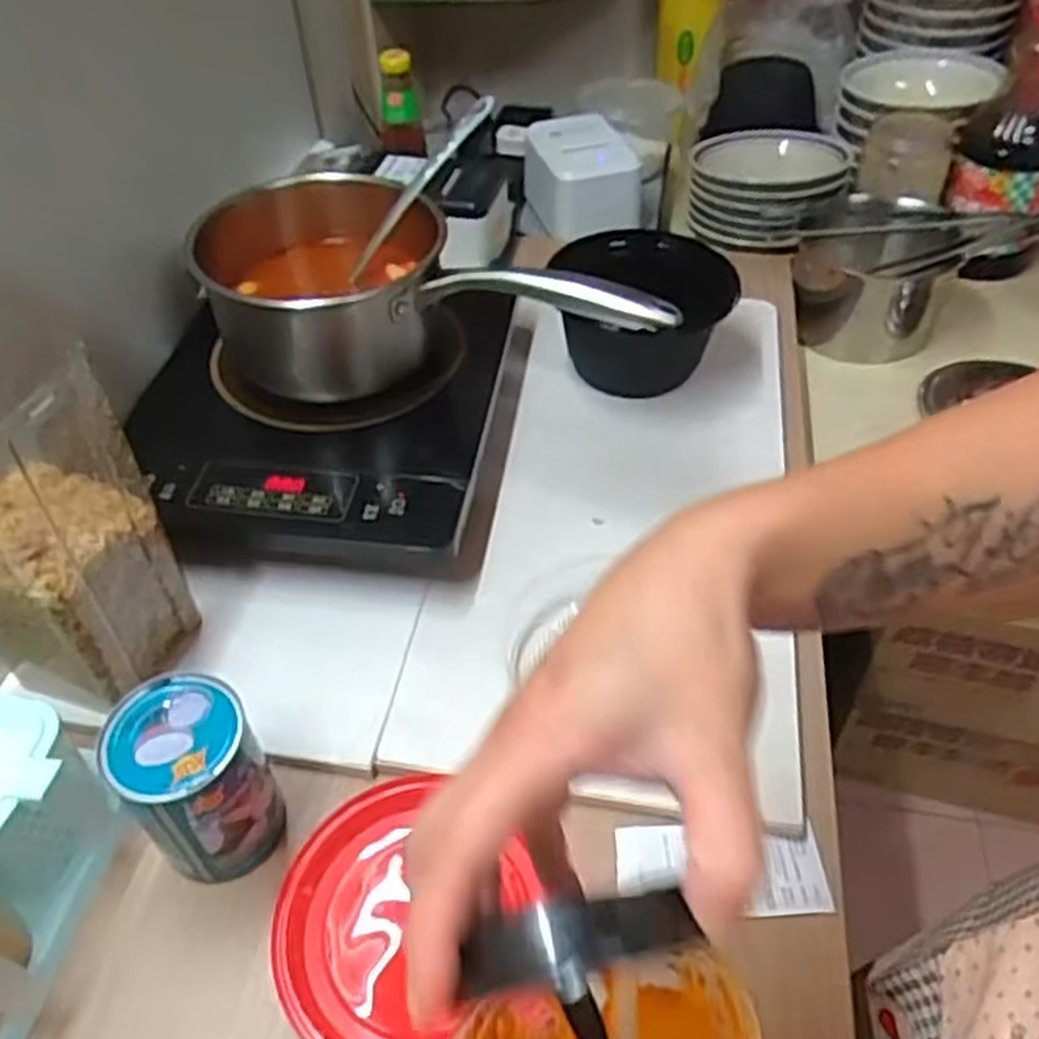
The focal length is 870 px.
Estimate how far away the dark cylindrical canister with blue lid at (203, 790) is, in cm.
49.0
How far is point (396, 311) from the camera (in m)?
0.641
